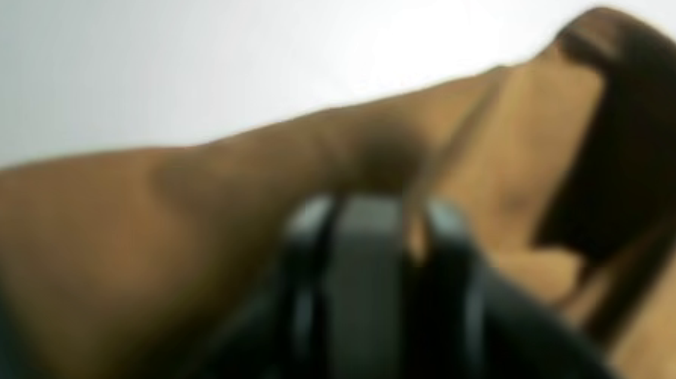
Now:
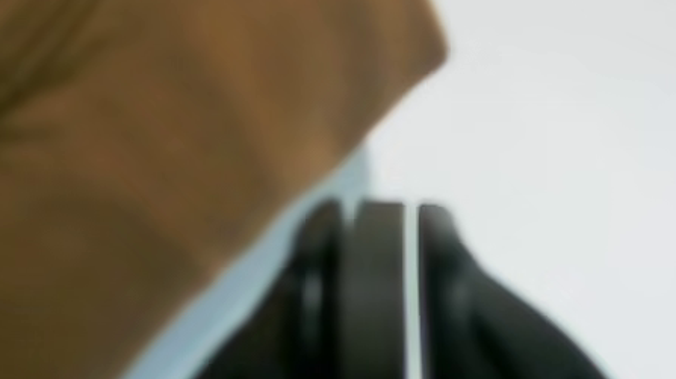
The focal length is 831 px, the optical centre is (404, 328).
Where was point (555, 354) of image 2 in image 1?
on the gripper
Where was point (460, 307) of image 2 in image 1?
on the gripper
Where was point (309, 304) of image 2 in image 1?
on the gripper
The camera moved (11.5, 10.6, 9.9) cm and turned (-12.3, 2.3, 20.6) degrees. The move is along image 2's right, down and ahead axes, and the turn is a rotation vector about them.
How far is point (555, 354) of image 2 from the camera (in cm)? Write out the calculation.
In image 1: it moves with the camera, so can't triangulate
Depth by eye ≈ 8.8 cm
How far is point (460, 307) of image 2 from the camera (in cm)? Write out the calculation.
In image 1: it moves with the camera, so can't triangulate
Depth by eye ≈ 9.7 cm
